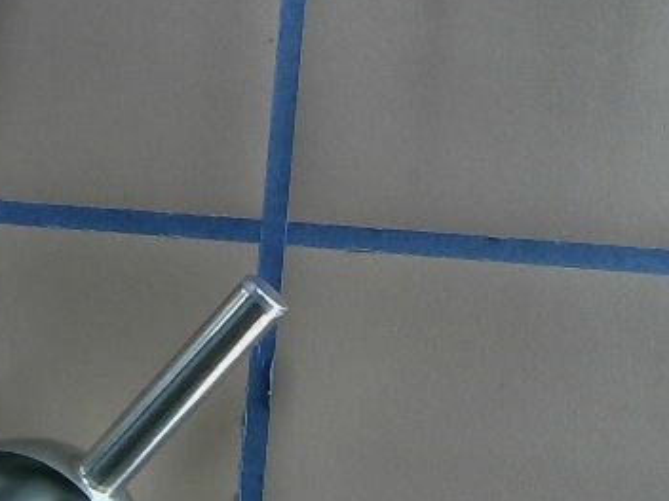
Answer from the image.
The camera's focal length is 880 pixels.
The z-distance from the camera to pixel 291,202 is 0.360 m.
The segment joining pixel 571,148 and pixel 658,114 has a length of 0.037 m.
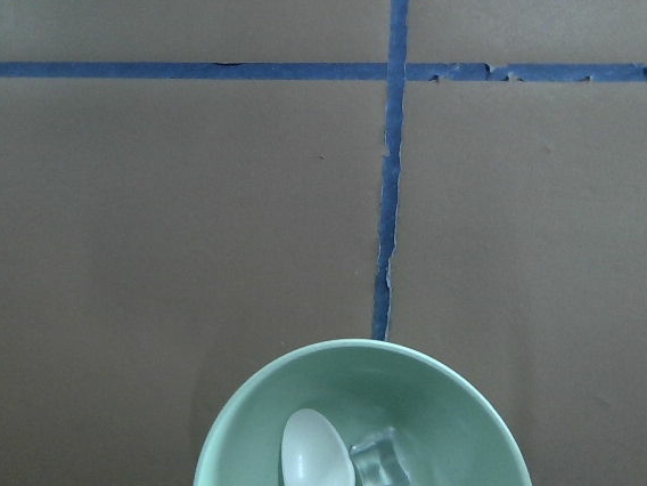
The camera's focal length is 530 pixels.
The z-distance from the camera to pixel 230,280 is 0.286 m.
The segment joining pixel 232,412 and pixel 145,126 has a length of 0.175 m.
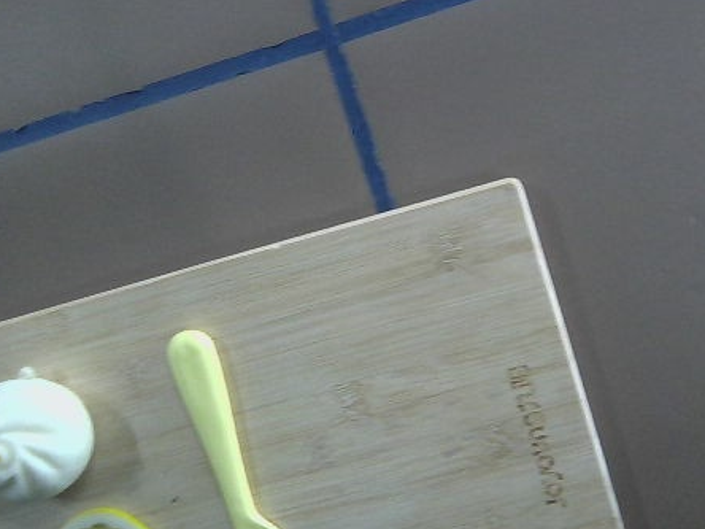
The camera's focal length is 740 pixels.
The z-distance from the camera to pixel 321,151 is 0.366 m.
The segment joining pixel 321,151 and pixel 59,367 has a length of 0.167 m.
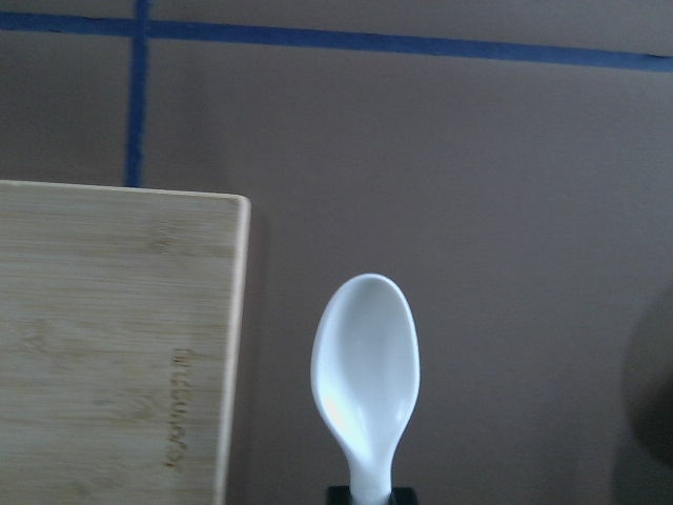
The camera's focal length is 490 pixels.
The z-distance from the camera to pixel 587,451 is 0.308 m.
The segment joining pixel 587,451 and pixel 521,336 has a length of 0.088 m.
